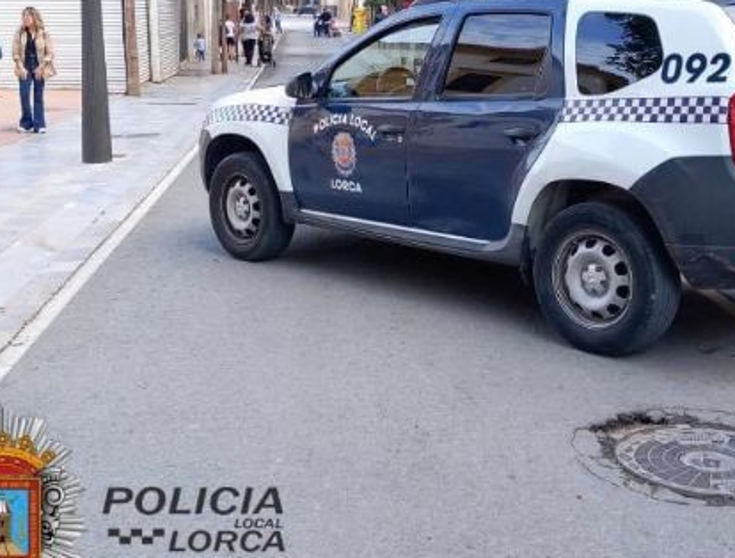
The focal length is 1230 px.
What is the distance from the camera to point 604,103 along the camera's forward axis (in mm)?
6180

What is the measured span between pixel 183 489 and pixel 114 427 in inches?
31.4

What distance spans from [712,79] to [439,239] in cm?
201

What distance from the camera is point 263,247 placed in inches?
339

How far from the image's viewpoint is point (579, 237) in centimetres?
631

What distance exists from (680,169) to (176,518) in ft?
9.69

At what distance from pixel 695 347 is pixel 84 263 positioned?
445 cm

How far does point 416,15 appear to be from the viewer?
737 cm

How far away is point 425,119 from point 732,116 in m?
2.00

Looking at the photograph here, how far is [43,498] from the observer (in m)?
4.27

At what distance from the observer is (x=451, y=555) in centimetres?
402

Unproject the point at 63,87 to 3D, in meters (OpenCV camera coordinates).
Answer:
(-6.67, -4.18, 26.82)

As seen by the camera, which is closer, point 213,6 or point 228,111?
point 228,111

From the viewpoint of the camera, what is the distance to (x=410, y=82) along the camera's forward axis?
7.33 metres

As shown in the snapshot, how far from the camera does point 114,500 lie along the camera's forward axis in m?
4.48

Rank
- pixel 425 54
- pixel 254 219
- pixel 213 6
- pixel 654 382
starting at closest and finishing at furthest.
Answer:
pixel 654 382
pixel 425 54
pixel 254 219
pixel 213 6

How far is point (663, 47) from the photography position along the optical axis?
5954mm

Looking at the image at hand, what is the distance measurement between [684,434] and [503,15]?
2.78 m

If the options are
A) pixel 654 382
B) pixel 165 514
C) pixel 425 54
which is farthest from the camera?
pixel 425 54

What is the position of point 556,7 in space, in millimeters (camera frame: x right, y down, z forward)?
(1009, -1445, 6509)

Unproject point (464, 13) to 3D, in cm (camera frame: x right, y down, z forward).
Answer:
(56, -154, 707)

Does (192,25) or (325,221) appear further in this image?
(192,25)

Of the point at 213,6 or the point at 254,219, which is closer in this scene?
the point at 254,219
